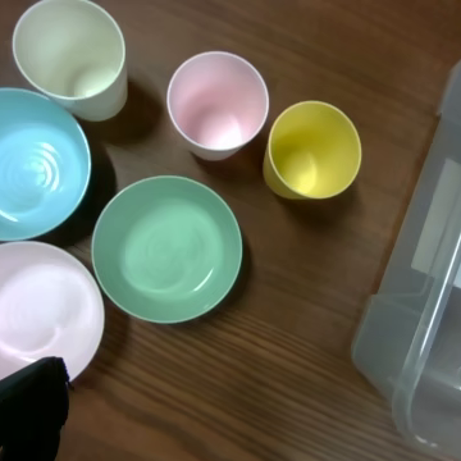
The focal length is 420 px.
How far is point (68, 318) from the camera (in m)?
0.36
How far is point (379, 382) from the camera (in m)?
0.32
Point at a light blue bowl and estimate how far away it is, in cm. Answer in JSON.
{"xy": [5, 149], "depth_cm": 35.8}
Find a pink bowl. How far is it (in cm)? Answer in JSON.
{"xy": [19, 313], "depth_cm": 35.2}
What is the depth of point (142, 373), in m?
0.37
